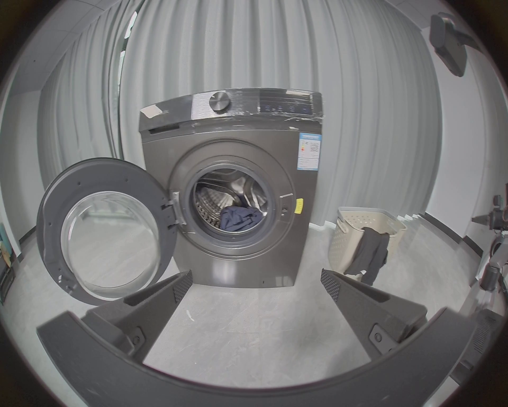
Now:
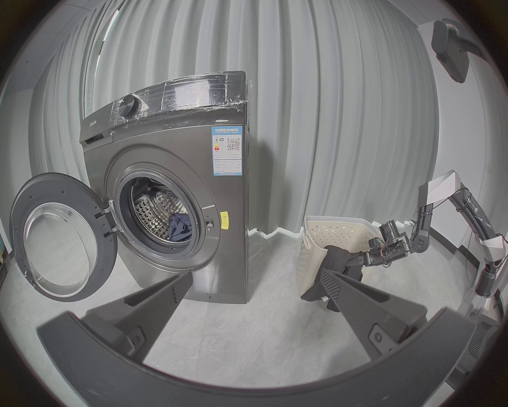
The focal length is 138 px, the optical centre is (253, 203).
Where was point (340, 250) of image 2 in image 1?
[372, 231]
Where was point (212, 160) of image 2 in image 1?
[297, 157]
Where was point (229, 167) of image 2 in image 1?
[309, 163]
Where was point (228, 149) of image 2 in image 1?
[311, 150]
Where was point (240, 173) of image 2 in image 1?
[316, 169]
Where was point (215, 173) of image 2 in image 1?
[298, 168]
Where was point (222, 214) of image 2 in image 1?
[298, 200]
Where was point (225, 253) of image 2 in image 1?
[291, 236]
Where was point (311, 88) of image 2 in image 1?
[337, 96]
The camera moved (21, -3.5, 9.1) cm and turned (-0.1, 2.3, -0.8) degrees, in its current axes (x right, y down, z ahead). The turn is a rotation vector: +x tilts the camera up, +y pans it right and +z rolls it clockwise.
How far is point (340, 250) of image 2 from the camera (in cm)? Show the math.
In image 1: (372, 231)
Lens distortion: too large to triangulate
Depth ~ 42.4 cm
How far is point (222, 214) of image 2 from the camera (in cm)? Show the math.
In image 1: (298, 200)
Lens distortion: small
Without the rotation = (298, 200) rotated by (0.1, -2.3, 0.8) degrees = (292, 200)
Disparity in x = 292 - 222 = 70 px
Pixels from centre = 292 - 253 = 39 px
Depth = (focal length * move right - pixels from centre * move ahead) / disparity = (138 * 21 - 39 * 9.1) / 70 = (2898 - 354.9) / 70 = 2543.1 / 70 = 36.3 cm
